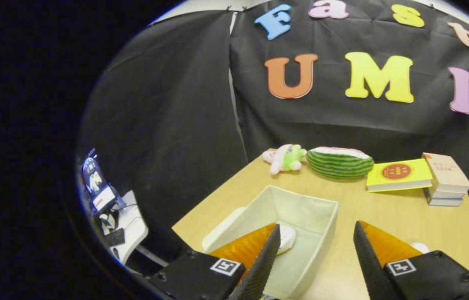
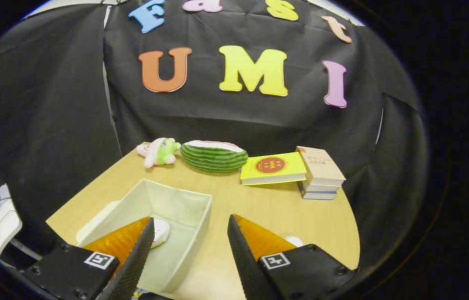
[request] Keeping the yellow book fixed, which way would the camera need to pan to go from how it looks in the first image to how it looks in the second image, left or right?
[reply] right
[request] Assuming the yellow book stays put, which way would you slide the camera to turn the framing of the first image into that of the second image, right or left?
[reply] right
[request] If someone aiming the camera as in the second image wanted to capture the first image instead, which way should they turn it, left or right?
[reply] left
